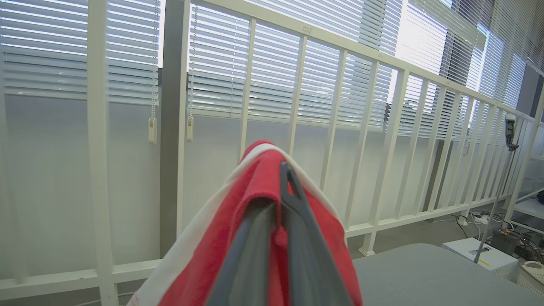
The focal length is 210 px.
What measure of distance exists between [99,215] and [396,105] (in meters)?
1.260

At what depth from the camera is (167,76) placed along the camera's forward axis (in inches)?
25.53

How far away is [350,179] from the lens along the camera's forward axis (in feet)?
3.527

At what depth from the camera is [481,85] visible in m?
1.411

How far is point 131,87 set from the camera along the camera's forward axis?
625mm

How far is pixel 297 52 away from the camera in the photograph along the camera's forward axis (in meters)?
0.797

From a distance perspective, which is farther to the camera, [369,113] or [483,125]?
[483,125]

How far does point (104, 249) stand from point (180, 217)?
22.2cm

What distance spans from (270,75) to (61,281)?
928mm

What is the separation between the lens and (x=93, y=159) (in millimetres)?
540

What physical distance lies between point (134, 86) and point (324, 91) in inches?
27.46

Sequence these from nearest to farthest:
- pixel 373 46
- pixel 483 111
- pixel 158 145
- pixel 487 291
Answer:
pixel 487 291 < pixel 158 145 < pixel 373 46 < pixel 483 111

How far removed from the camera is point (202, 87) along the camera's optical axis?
2.292ft

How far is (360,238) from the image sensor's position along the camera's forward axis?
1.196 m

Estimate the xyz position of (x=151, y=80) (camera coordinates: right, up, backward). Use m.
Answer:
(-0.376, 0.224, -0.646)

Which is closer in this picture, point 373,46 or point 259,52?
point 259,52

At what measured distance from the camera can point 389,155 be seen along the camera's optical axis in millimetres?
1072

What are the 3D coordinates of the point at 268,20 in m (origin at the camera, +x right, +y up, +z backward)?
(-0.010, 0.409, -0.641)

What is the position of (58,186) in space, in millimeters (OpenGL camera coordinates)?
(-765, -126, -712)

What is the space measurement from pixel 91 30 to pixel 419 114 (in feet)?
4.614

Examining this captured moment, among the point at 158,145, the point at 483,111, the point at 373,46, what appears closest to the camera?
the point at 158,145

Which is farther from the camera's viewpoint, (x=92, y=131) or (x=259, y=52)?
(x=259, y=52)

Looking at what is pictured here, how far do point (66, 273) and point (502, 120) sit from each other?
267.8 cm
